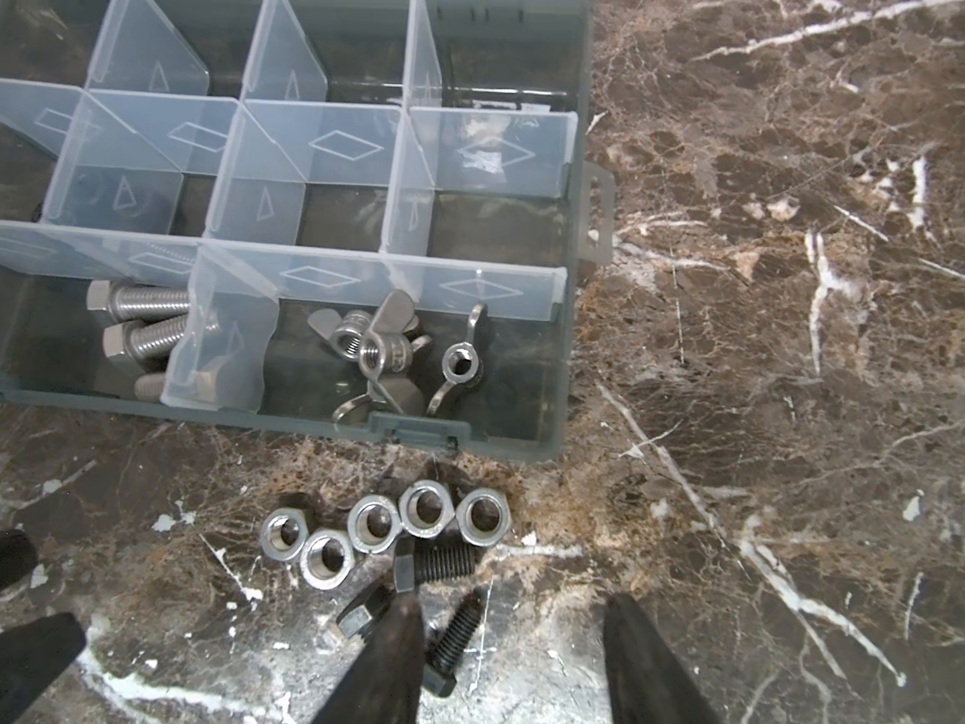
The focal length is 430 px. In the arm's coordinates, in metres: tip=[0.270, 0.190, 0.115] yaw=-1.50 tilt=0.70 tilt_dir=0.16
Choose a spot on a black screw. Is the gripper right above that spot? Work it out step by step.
Black screw: pixel (446, 653)
Going straight down, the gripper lands at: (529, 549)
Offset right in the image ≈ -0.036 m
Offset up in the image ≈ -0.038 m
Image right, in the arm's axes = (cos(yaw), sin(yaw)) = (cos(-1.50), sin(-1.50)) = (0.071, -0.997)
Image up, in the arm's axes = (-sin(yaw), cos(yaw)) = (0.997, 0.071)
Move = offset right * image right + offset up * image up = -0.036 * (0.071, -0.997) + (-0.038) * (0.997, 0.071) = (-0.040, 0.033) m
New position = tip + move = (0.270, 0.190) + (-0.040, 0.033) = (0.230, 0.223) m
Length of the move = sqrt((-0.040)^2 + 0.033^2) = 0.052 m
Lined up (within 0.02 m)? 0.052 >= 0.02, so no
